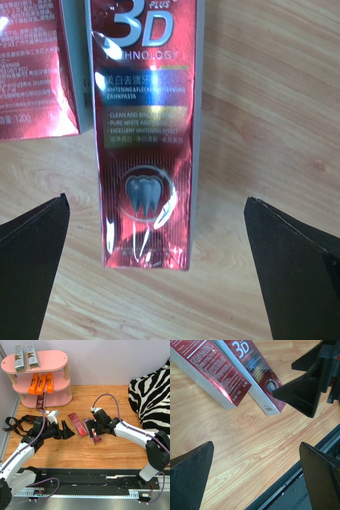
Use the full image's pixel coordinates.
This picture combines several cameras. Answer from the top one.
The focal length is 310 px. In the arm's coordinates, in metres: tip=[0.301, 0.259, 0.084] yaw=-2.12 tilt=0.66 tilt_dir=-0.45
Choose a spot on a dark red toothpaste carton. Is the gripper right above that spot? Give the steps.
Dark red toothpaste carton: at (147, 134)
Spot straight below the gripper: (159, 187)
Offset right in the image ~ -0.007 m
Offset up in the image ~ 0.031 m
Image right, in the arm's axes = (cos(yaw), sin(yaw)) = (cos(-2.12), sin(-2.12)) = (-0.522, -0.853)
Image up, in the arm's axes = (-sin(yaw), cos(yaw)) = (0.853, -0.522)
Move = offset right * image right + offset up * image up = -0.007 * (-0.522, -0.853) + 0.031 * (0.853, -0.522) = (0.030, -0.010) m
Goal = tip + move = (0.301, 0.259) + (0.030, -0.010) = (0.331, 0.249) m
Length of the move = sqrt(0.030**2 + (-0.010)**2) = 0.032 m
Lined up (within 0.02 m)? 0.032 >= 0.02, so no
